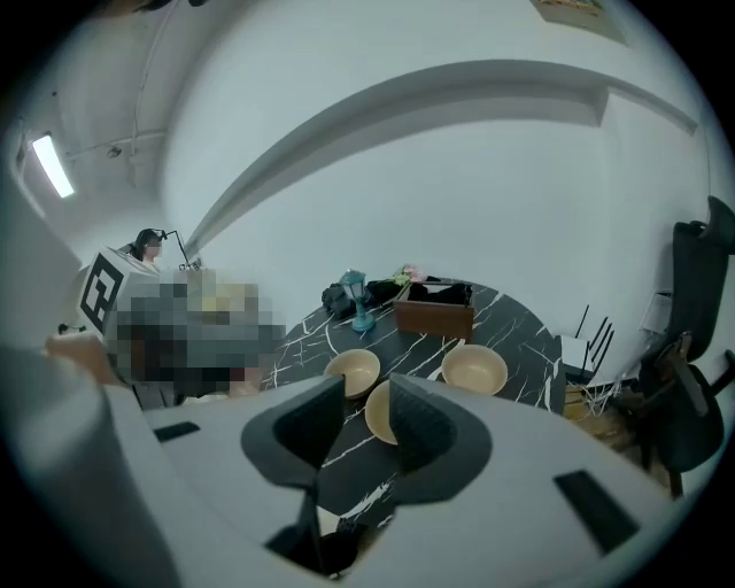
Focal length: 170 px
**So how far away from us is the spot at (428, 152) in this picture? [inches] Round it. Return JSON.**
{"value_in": 21}

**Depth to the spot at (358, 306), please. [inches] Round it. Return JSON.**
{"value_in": 20}

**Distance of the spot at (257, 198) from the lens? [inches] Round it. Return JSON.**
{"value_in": 38}

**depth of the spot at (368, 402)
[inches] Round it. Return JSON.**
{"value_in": 10}

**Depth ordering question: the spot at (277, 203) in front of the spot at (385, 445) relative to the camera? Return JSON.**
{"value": false}

